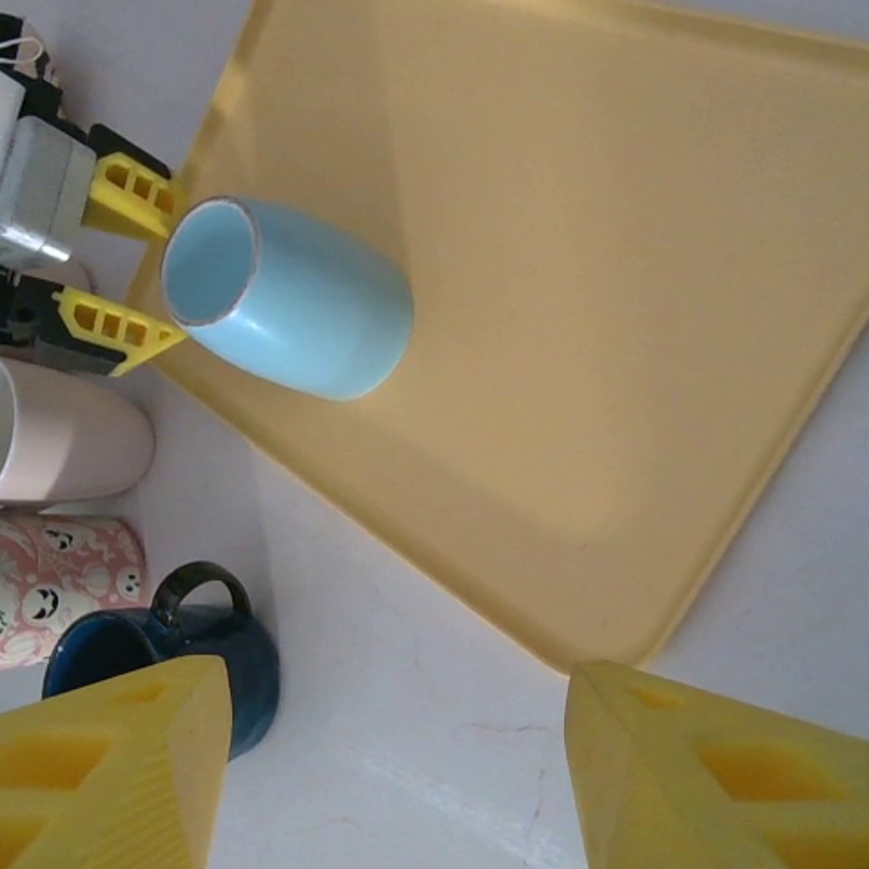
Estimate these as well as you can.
Given the handle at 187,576, is the mug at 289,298 down or up from it in the picture?
Answer: up
For lining up with the mug, which lateral direction is correct for the gripper?
Answer: left
what move in the camera's directions, left/right, up/down and forward/back, gets the mug at 289,298 to where the tray at 652,213 is? I need it in centimeters.
Answer: 15.5 centimetres right, 3.8 centimetres up, 0.4 centimetres forward
Which direction, right or left, takes the gripper farther from the handle?
Answer: right
